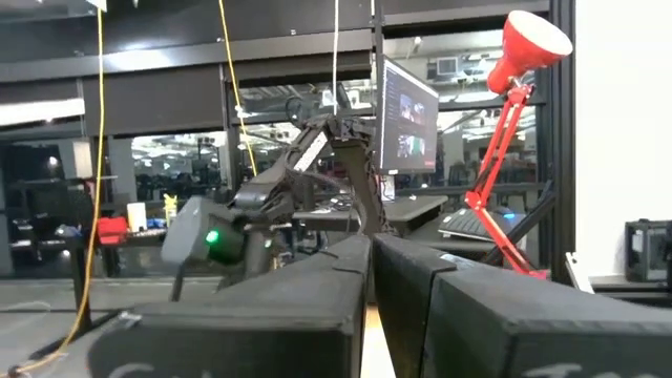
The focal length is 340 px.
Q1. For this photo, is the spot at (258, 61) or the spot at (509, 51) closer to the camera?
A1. The spot at (509, 51).

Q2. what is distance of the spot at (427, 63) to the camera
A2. 10.4 feet.

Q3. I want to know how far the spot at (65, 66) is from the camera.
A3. 10.5 feet.

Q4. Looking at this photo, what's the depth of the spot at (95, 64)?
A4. 10.4 feet.

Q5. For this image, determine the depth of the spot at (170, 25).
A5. 10.1 feet.

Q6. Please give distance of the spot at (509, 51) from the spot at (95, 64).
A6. 12.4 feet.

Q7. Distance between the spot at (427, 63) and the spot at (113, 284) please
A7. 12.5 feet.

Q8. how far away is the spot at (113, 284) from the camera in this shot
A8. 11.4 feet.

